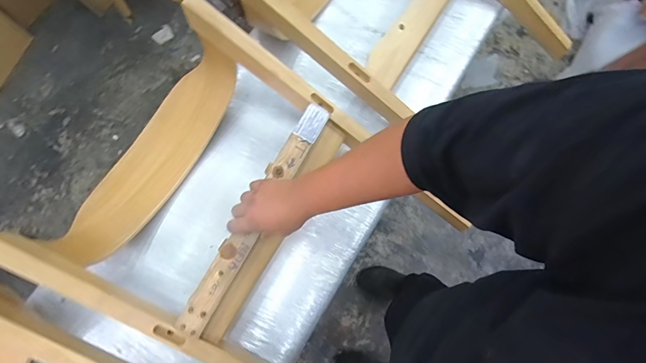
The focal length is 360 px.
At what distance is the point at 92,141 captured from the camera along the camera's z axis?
1.544m

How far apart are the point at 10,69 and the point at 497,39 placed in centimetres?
225.4

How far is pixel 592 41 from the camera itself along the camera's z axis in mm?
1485

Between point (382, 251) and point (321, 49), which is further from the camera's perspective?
point (382, 251)

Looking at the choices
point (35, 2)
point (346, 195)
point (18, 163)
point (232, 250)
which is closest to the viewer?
point (346, 195)

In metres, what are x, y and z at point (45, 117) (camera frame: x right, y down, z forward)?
(-1.234, -0.283, 1.579)

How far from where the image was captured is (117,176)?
738mm

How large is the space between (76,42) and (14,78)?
1.007 feet

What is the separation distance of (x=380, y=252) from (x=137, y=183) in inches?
37.59

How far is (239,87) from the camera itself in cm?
85.2

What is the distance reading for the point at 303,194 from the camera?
1.707 ft

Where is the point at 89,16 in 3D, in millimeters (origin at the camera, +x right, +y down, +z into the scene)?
(-1143, -808, 1742)

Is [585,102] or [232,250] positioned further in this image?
[232,250]

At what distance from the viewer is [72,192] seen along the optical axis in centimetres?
147.1

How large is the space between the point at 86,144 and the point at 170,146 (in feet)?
3.367

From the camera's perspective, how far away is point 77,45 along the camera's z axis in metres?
1.703

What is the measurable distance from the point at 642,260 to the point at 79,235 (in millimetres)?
833

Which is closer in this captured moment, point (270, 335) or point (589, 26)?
point (270, 335)

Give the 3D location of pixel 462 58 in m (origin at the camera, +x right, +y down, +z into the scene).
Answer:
(0.347, -0.307, 0.885)

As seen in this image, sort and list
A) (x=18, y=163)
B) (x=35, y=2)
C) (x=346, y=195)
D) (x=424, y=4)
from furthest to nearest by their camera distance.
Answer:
(x=35, y=2) > (x=18, y=163) > (x=424, y=4) > (x=346, y=195)

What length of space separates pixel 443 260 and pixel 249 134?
1.011m

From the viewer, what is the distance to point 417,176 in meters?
0.415

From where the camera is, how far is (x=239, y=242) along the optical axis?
604 mm
